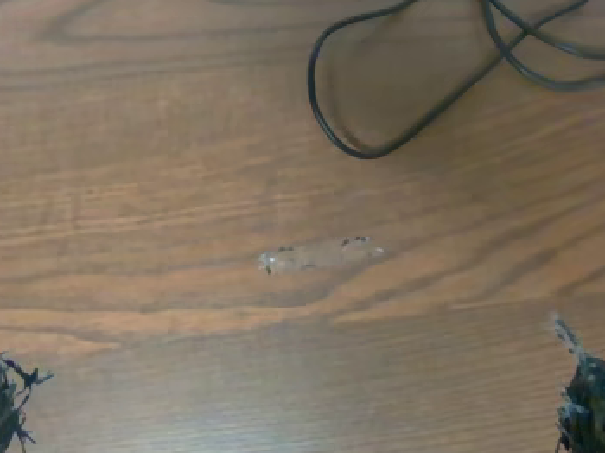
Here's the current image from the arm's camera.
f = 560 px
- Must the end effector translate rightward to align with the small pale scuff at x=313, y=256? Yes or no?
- Yes.
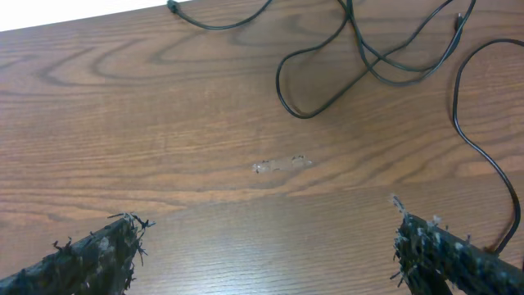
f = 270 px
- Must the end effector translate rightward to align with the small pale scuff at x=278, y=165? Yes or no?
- Yes.
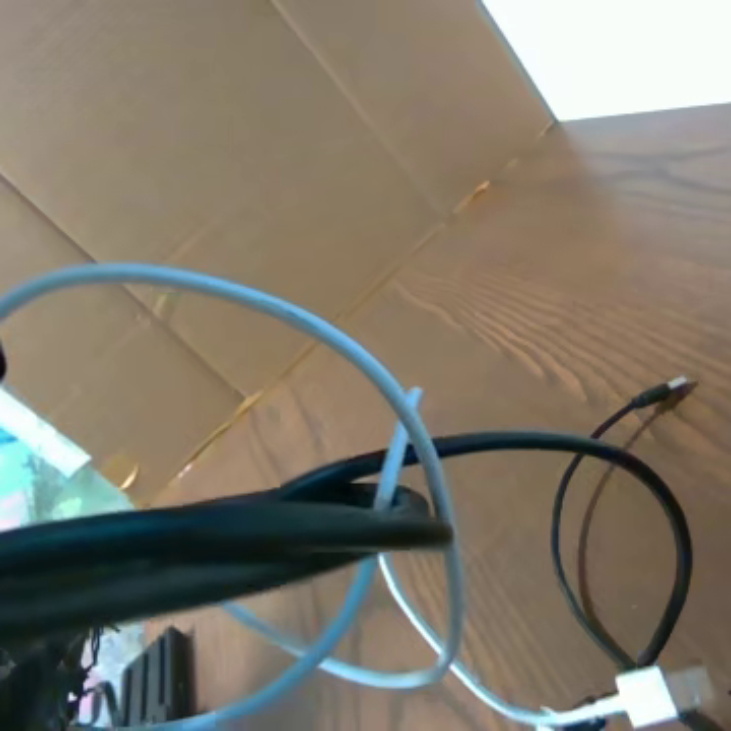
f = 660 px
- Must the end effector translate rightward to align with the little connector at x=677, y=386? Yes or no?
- Yes.
